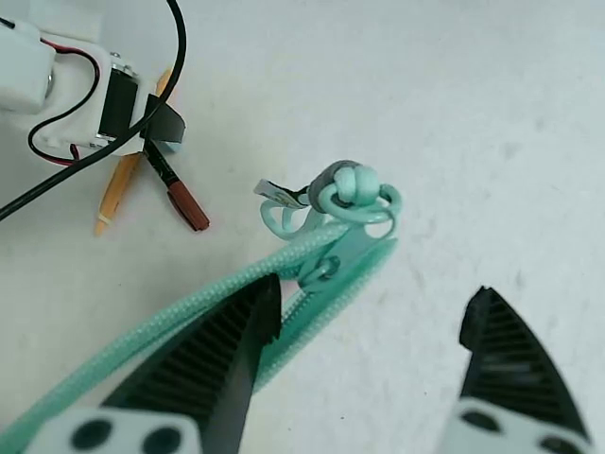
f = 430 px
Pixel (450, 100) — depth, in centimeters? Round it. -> 33
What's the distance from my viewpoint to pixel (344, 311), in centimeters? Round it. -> 31
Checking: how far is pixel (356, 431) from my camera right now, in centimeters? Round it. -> 30
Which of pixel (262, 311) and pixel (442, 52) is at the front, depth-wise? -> pixel (262, 311)
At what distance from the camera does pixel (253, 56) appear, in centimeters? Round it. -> 34
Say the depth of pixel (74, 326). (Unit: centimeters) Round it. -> 31
